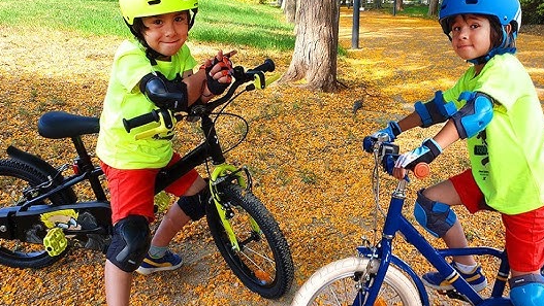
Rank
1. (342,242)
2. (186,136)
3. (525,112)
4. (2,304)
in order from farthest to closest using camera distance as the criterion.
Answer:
1. (186,136)
2. (342,242)
3. (2,304)
4. (525,112)

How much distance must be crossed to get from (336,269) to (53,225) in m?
1.86

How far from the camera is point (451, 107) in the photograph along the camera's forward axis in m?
2.00

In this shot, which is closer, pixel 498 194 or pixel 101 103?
pixel 498 194

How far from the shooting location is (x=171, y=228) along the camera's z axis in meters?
3.03

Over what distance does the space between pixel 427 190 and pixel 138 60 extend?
5.25ft

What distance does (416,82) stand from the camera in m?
8.58

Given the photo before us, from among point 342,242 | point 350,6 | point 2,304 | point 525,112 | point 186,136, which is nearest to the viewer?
point 525,112

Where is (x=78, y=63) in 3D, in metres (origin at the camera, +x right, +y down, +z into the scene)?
(-3.16, -1.47, 7.91)

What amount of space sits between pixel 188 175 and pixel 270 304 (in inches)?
36.4

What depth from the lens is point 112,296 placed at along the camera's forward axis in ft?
8.05

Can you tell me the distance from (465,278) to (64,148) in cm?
389

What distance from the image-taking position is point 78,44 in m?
9.18

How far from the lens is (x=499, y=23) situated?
81.9 inches

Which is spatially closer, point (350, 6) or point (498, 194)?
point (498, 194)

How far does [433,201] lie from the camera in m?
2.37

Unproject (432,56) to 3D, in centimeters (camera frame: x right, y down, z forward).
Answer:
(387, -234, 1143)

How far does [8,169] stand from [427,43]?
1263 centimetres

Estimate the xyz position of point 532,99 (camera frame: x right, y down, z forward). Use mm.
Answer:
(1134, -234, 2040)

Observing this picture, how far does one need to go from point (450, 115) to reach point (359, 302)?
3.23ft

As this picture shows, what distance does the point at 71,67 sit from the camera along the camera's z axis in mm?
7624

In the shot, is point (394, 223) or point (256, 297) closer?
point (394, 223)

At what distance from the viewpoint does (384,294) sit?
99.6 inches
